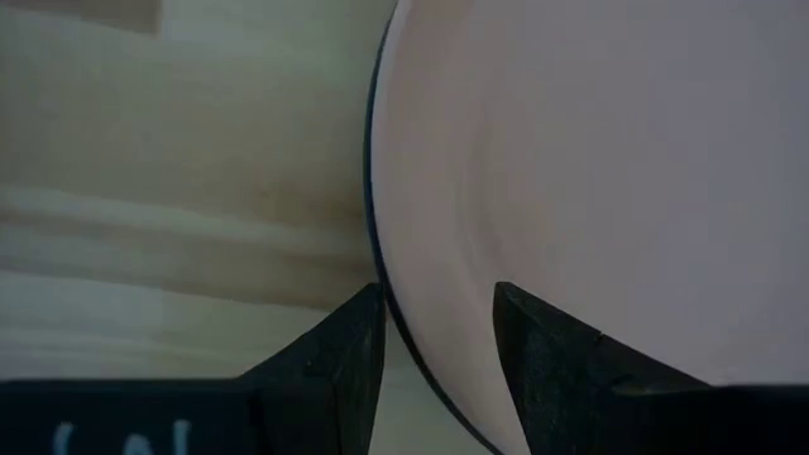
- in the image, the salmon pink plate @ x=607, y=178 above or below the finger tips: above
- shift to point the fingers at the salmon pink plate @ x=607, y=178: 0.06 metres to the right, 0.02 metres up
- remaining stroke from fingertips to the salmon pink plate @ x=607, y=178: 0.04 metres
